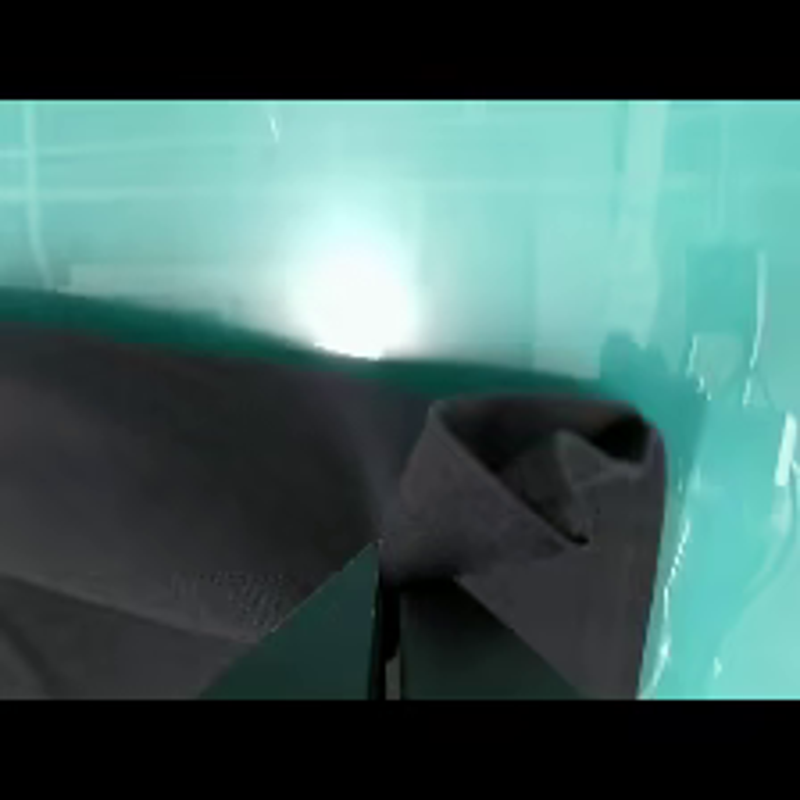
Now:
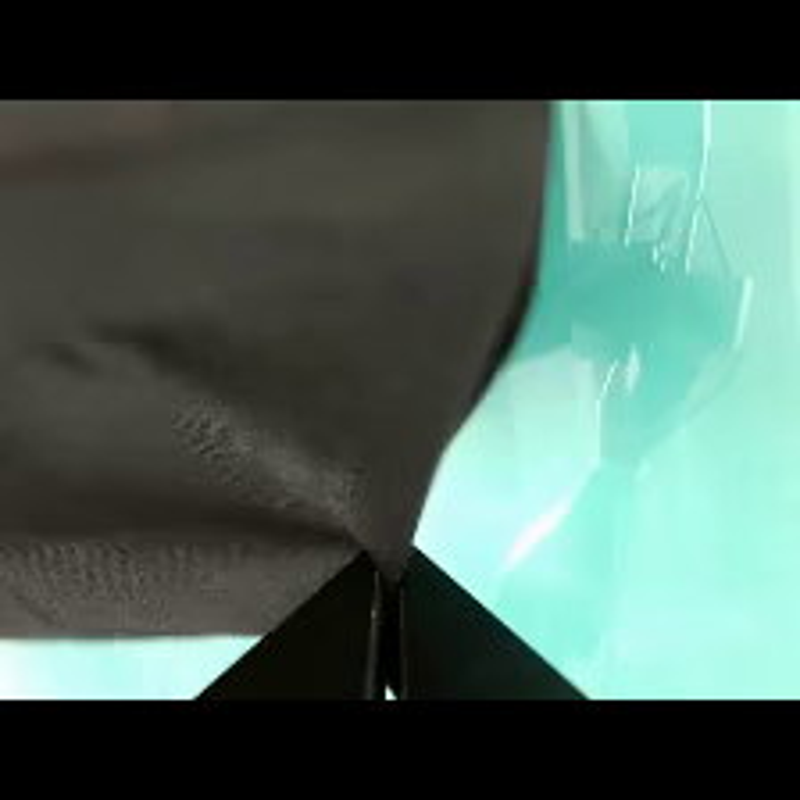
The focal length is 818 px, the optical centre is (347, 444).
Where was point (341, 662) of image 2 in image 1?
on the gripper
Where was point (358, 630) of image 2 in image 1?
on the gripper
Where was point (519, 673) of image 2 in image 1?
on the gripper
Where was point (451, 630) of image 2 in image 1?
on the gripper
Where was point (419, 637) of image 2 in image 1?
on the gripper
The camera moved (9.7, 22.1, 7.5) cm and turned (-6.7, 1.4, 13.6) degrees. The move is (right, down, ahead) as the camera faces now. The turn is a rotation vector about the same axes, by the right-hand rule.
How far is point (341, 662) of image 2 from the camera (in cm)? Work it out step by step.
Same point in image 1: it moves with the camera, so can't triangulate
Estimated depth ≈ 11.3 cm
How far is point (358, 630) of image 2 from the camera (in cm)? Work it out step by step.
Same point in image 1: it moves with the camera, so can't triangulate
Estimated depth ≈ 12.4 cm
